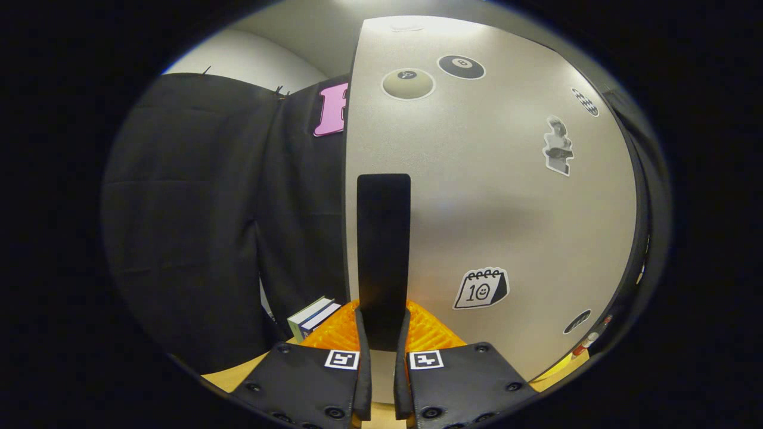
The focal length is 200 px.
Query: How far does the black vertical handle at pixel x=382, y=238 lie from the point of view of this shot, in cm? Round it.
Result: 11 centimeters.
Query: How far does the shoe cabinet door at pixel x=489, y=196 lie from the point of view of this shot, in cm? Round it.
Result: 14 centimeters.
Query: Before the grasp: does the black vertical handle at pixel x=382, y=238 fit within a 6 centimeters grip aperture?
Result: Yes.
